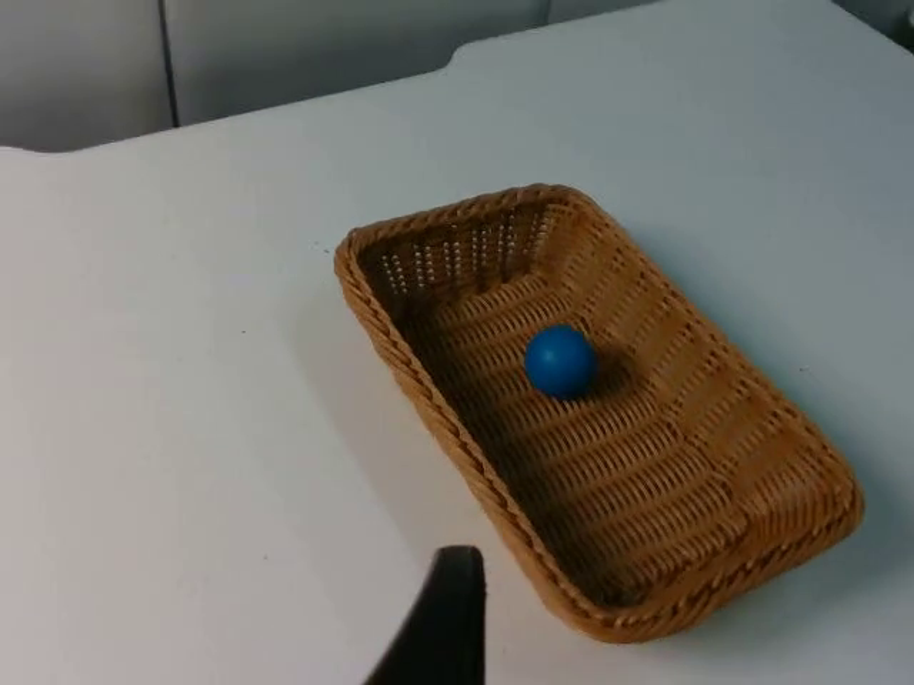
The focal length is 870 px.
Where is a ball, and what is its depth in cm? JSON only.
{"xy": [557, 361], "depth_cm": 52.4}
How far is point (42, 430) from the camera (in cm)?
49.3
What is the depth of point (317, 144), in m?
0.700
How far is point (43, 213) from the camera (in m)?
0.605
